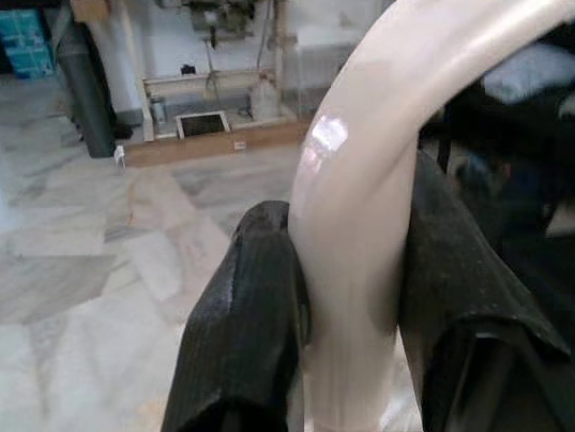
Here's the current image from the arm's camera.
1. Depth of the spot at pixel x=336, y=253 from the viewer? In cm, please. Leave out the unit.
6.8
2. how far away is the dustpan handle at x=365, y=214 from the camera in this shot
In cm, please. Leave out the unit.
6.5
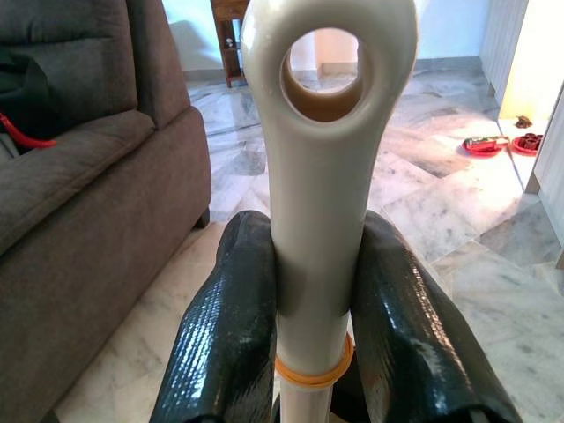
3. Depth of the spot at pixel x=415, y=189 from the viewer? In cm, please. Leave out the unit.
142.7
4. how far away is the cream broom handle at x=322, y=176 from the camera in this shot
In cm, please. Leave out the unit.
6.5
